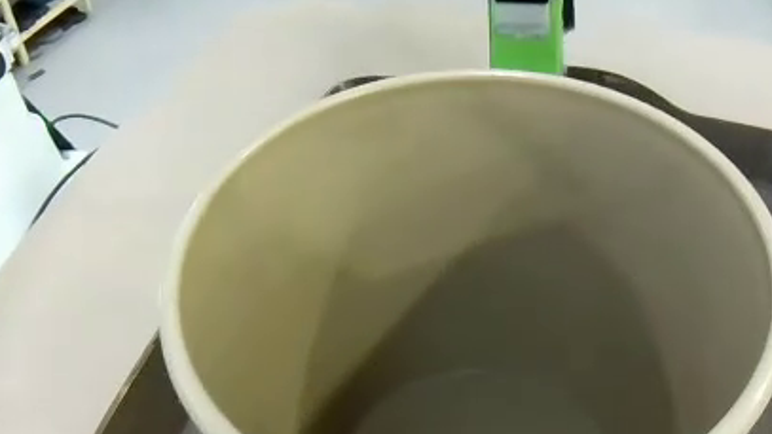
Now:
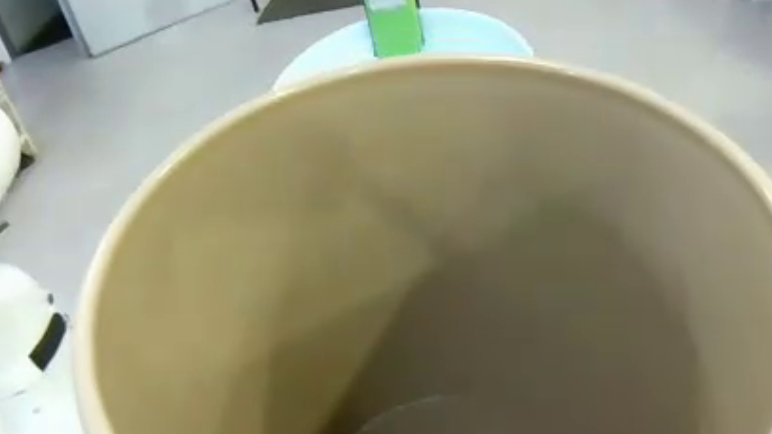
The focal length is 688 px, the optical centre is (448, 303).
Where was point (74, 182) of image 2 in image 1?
[120, 45]
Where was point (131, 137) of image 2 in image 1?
[188, 12]
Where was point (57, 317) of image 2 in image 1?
out of view
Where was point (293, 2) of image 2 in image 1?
out of view
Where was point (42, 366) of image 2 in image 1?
out of view
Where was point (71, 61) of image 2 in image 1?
out of view
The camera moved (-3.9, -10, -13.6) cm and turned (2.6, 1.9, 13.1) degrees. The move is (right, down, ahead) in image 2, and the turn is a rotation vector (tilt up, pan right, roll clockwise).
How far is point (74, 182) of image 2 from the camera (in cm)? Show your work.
Match in image 1: (120, 45)
Lens distortion: too large to triangulate
Depth ≈ 264.0 cm
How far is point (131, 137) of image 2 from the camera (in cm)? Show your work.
Match in image 1: (188, 12)
Lens distortion: too large to triangulate
Depth ≈ 279.2 cm
